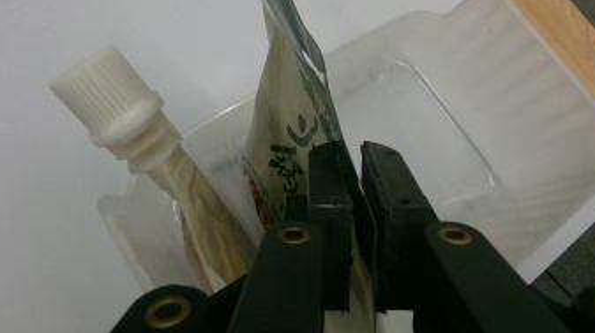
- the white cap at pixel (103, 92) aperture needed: 0.7 inches.
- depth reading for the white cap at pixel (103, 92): 3.2 inches.
